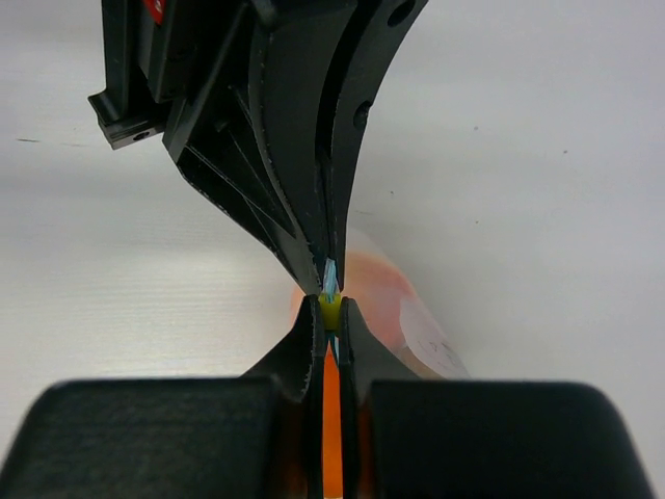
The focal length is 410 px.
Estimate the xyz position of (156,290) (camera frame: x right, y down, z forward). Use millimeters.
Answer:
(-140, 28, 314)

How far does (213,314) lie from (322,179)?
22.0cm

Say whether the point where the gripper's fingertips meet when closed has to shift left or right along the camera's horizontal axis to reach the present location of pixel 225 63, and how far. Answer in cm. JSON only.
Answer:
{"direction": "left", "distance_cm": 2.4}

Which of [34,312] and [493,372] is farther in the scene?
[493,372]

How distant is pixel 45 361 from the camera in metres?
0.295

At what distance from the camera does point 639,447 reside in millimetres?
345

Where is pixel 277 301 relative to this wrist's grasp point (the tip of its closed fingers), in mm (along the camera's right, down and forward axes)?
(-45, 19, 176)

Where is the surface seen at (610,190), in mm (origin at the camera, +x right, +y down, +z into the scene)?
(263, -61, 386)

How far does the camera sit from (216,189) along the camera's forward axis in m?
0.157

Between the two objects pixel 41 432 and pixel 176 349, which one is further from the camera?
pixel 176 349

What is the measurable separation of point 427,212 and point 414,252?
0.038 m

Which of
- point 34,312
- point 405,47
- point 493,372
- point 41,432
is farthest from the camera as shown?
point 405,47

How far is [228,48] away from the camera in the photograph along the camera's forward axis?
0.087 meters

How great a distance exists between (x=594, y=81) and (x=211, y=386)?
0.496m

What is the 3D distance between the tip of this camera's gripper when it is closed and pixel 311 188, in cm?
4.6

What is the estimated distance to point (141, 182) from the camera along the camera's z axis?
0.327 m

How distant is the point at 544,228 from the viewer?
0.370 meters

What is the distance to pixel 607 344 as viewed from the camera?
35.8 centimetres

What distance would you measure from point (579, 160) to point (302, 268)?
1.148 ft

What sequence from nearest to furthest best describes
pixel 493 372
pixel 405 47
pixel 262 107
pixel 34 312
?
pixel 262 107, pixel 34 312, pixel 493 372, pixel 405 47

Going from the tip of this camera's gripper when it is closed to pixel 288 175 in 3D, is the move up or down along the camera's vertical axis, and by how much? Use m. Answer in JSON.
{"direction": "up", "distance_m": 0.042}

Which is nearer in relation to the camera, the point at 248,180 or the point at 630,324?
the point at 248,180

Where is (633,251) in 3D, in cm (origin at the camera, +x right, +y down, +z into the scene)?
(27.9, -0.3, 37.8)

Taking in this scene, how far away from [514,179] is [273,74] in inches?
13.48

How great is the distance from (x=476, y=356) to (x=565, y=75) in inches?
11.57

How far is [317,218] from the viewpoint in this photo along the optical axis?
0.454 ft

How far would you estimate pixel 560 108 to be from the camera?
395mm
